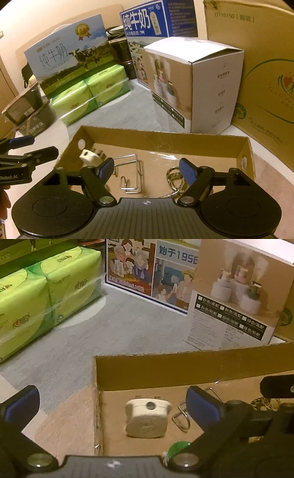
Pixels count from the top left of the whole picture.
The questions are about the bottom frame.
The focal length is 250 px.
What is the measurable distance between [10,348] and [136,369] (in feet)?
0.60

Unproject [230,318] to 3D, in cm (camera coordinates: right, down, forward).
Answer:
(11.6, -5.2, 32.5)

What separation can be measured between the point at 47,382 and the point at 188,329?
8.71 inches

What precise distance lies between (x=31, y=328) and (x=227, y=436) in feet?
1.09

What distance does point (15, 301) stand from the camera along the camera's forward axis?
0.29 metres

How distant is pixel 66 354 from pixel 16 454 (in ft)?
0.99

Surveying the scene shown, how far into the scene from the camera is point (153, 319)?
432 mm

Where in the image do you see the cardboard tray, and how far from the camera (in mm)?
[187,369], 307 mm

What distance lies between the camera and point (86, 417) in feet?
0.92

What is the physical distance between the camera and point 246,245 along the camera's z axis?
0.26 meters

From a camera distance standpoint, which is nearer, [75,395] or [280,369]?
[75,395]

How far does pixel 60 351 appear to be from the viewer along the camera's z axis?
1.156ft

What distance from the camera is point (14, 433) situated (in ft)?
0.23

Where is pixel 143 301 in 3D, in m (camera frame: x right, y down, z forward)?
(-0.007, -0.110, 0.473)

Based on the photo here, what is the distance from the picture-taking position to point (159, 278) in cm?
43.9

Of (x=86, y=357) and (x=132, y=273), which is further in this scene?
(x=132, y=273)

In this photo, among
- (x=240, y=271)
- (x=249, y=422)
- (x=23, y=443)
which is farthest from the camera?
(x=240, y=271)

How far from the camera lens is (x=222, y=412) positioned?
0.10 m
